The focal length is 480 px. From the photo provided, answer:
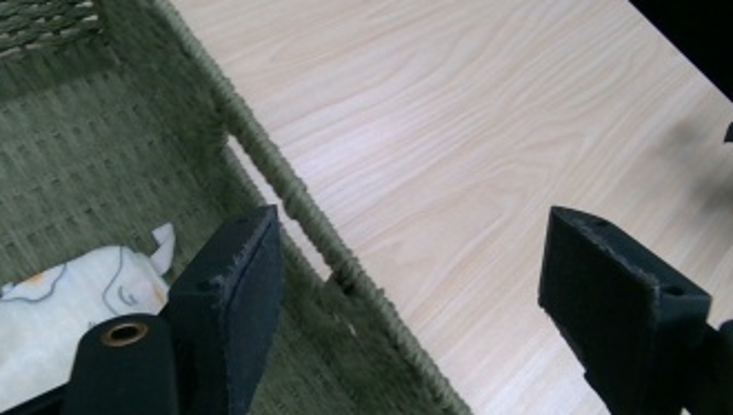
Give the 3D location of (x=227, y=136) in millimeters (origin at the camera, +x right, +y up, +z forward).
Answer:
(-63, 32, 220)

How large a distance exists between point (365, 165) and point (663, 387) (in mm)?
274

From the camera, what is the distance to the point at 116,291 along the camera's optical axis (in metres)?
0.230

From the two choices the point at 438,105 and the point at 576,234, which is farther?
the point at 438,105

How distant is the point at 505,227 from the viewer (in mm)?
349

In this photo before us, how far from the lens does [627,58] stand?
0.483m

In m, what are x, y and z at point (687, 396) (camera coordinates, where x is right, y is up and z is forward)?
(0.047, -0.028, 0.069)

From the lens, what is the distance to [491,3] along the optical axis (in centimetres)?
45.8

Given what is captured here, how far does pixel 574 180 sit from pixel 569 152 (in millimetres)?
28

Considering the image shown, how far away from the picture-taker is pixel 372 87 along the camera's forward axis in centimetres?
36.7

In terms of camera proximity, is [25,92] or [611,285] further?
[25,92]

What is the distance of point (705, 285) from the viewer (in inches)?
14.98

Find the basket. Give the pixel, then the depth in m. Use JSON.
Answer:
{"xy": [345, 267], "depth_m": 0.174}

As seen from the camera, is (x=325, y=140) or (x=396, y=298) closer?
(x=396, y=298)

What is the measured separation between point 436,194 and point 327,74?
12.0cm

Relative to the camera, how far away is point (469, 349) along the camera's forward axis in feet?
0.983

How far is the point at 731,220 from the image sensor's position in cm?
42.4

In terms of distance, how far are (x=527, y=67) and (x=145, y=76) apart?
0.317 meters
